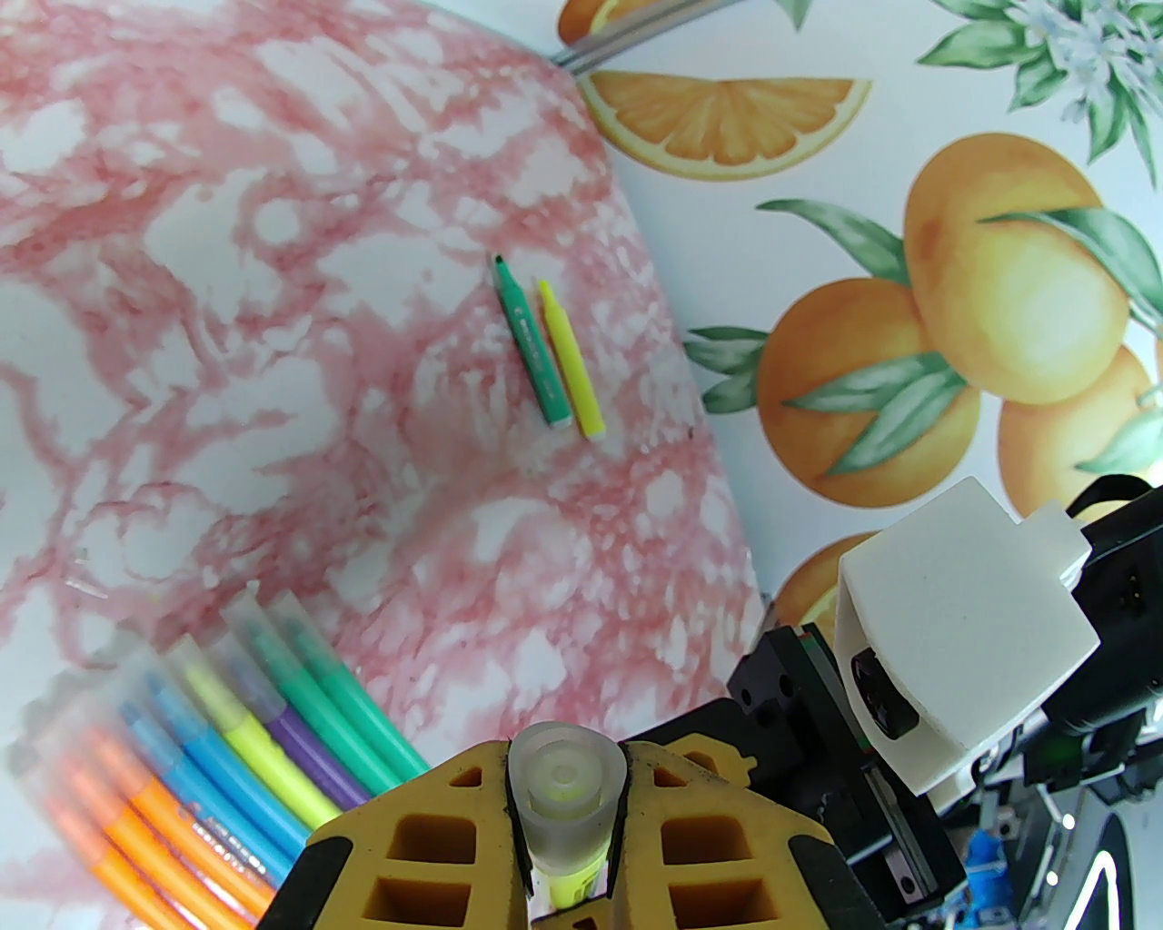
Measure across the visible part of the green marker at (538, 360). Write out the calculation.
Physical size ≈ 12.1 cm
Edge pixels: (499, 255), (563, 426)
Size in the image = sqrt((563 - 499)^2 + (426 - 255)^2) = 183 px
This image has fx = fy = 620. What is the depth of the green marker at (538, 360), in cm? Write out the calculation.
Distance from the camera = focal length * physical size / size in the image = 620 * 12.1 / 183 = 41.0 cm
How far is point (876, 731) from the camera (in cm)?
9.2
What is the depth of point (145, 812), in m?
0.136
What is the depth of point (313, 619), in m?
0.231
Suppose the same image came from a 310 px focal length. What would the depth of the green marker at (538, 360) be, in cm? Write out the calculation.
Distance from the camera = focal length * physical size / size in the image = 310 * 12.1 / 183 = 20.5 cm
